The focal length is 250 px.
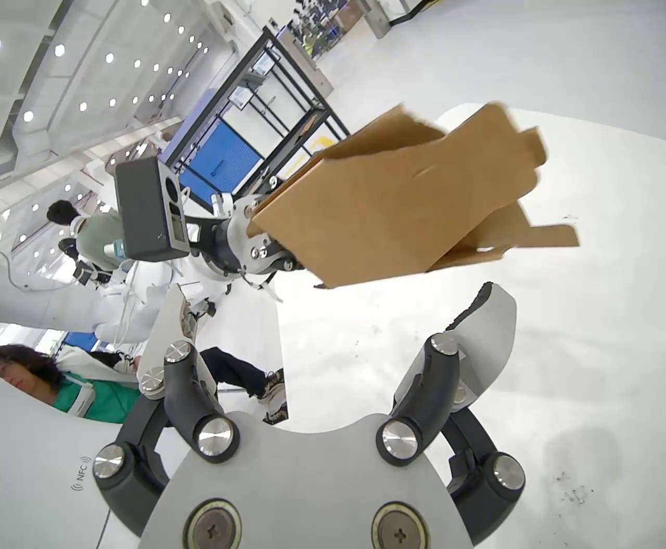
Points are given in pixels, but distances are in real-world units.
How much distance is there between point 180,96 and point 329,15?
318.3 centimetres

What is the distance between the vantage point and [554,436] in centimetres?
18.4

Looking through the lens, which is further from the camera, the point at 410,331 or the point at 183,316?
the point at 410,331

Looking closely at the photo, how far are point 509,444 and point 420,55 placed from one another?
338.7cm

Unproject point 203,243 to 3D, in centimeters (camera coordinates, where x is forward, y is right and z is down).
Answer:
(23.5, -11.1, -2.0)

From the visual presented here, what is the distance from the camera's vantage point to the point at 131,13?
3330mm

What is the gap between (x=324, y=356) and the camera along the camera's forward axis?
41.9cm

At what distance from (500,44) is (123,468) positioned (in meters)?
2.614

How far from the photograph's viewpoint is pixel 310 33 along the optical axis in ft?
12.889

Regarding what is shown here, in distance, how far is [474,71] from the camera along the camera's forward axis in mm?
1686

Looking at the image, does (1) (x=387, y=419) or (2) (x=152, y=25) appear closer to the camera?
(1) (x=387, y=419)

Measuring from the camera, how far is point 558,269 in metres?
0.244

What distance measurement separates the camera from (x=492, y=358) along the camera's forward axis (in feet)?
0.269

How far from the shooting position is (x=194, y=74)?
4753 millimetres

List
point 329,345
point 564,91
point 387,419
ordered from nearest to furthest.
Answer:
1. point 387,419
2. point 329,345
3. point 564,91

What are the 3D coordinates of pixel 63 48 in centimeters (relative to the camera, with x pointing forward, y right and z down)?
(284.8, -334.6, -282.7)

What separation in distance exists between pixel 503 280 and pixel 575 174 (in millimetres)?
163

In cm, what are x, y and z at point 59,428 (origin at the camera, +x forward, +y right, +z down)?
(28.6, -32.9, 20.7)

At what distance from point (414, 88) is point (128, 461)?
2869 millimetres

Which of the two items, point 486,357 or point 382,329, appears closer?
point 486,357

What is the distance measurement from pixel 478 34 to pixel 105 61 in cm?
508.9

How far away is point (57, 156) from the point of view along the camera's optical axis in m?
3.861

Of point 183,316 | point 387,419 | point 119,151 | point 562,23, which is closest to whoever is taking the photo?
point 387,419
